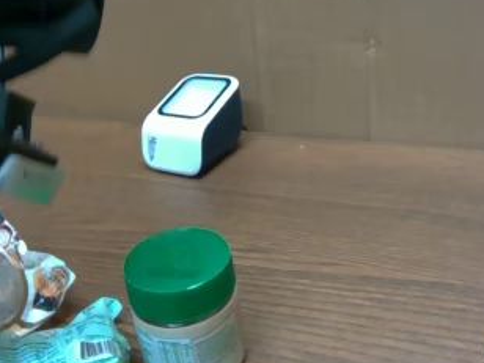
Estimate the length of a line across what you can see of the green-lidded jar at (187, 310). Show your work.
True size ≈ 6.0 cm
Edges: (136, 320), (236, 302)
Size in pixels = √((236 - 136)² + (320 - 302)²) = 102 px
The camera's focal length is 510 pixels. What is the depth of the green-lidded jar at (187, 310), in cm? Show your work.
Distance from the camera = focal length · true size / size in pixels = 510 · 6.0 / 102 = 30.0 cm
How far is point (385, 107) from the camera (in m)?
0.62
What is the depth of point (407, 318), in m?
0.36
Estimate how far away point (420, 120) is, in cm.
60.8
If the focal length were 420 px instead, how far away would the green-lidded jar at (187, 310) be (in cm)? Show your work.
Distance from the camera = focal length · true size / size in pixels = 420 · 6.0 / 102 = 24.7 cm
